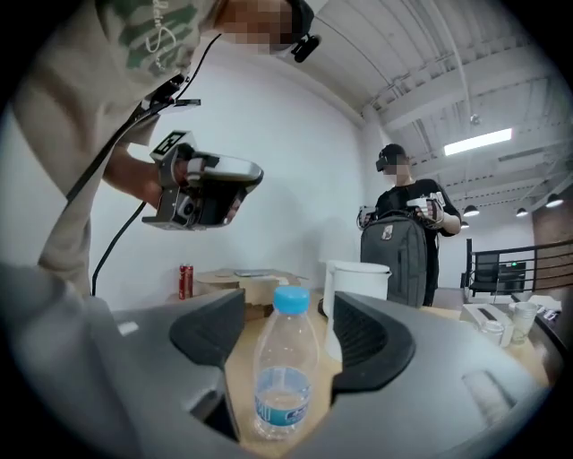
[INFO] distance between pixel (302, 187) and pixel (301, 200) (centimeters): 8.4
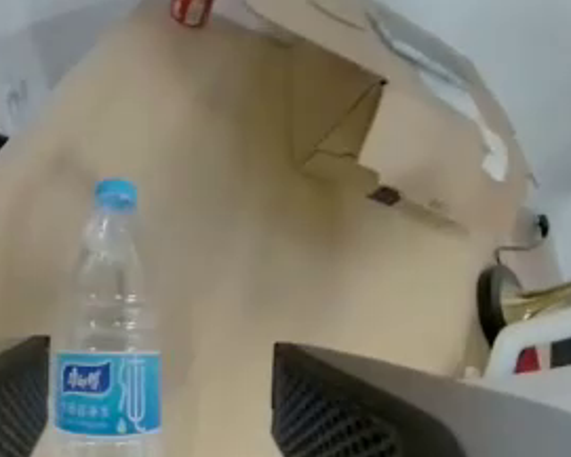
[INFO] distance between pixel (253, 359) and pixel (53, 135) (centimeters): 27.4
